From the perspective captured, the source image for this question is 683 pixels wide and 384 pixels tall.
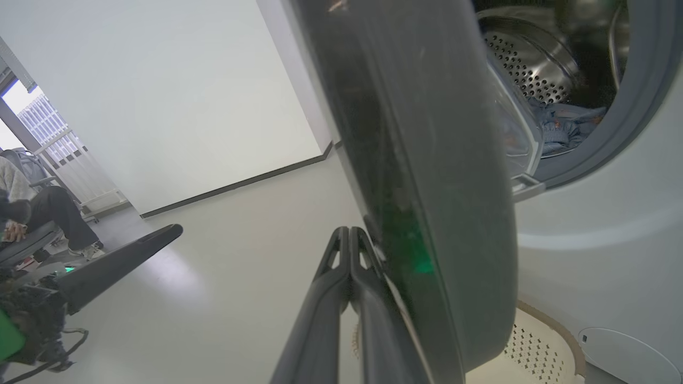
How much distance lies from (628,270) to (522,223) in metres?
0.109

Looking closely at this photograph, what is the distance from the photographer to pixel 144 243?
231 mm

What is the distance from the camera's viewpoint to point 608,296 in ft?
0.908

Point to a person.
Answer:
(48,213)

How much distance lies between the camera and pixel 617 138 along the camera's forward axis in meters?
0.216

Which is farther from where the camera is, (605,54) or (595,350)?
(605,54)

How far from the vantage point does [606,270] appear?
0.868 ft

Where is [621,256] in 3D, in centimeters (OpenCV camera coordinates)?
(27.8, 6.5, 24.5)

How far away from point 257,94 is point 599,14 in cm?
142.2

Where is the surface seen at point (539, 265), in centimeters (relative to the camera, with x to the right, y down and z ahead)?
(25.7, 9.7, 33.1)

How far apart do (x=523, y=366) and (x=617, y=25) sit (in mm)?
560

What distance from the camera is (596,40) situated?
0.416m

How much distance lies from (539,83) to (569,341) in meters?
0.436

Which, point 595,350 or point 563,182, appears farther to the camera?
point 595,350

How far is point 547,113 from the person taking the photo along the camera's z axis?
395mm

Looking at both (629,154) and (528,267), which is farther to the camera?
(528,267)

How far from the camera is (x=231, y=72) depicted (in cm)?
141.8

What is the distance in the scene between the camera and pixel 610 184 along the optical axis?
23.8cm
